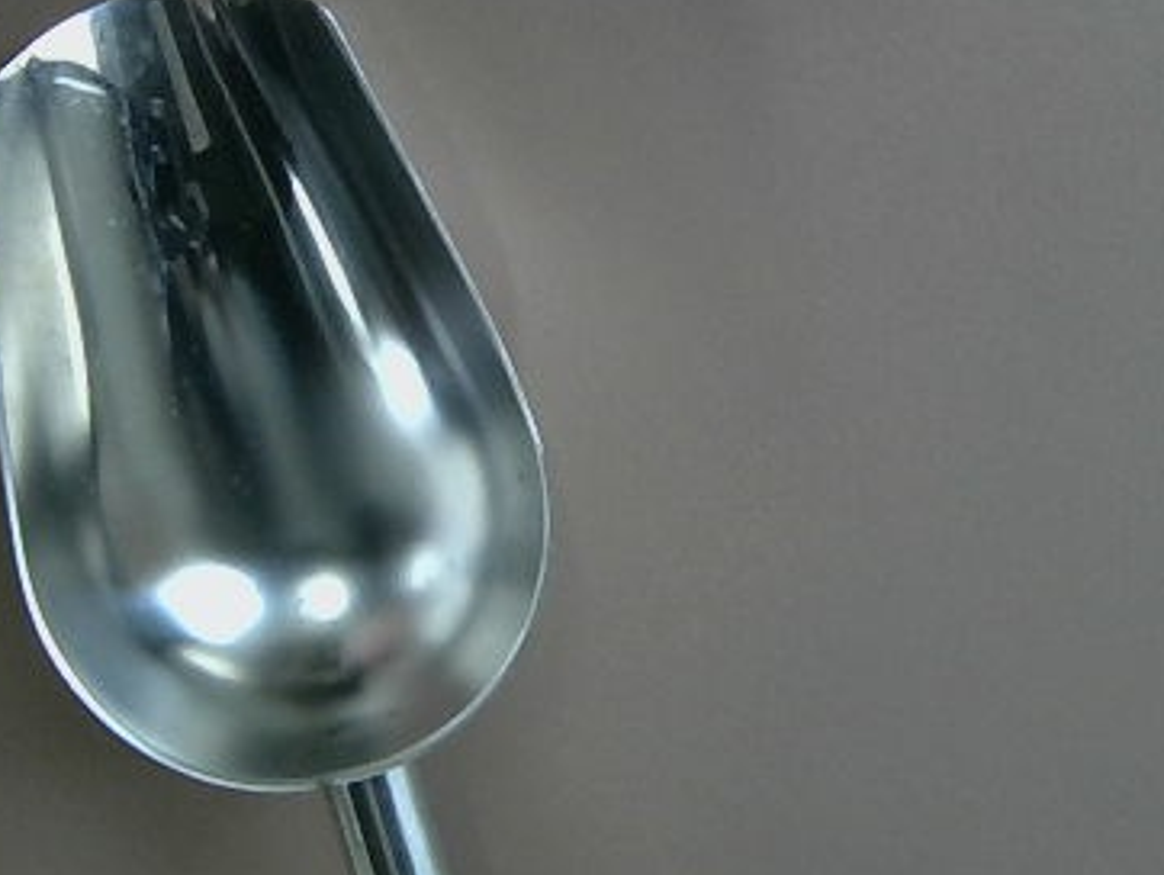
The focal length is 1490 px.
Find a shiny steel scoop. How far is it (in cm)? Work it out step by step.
Position in the image: (271, 442)
Endpoints: (19, 568), (543, 485)
Span in pixels = √((543 - 19)² + (568 - 485)²) = 531 px
True span ≈ 9.7 cm
Distance = focal length · true span / span in pixels = 1490 · 9.7 / 531 = 27.2 cm
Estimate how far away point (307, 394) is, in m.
0.280
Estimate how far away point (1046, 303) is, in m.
0.298
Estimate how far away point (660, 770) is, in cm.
32.3
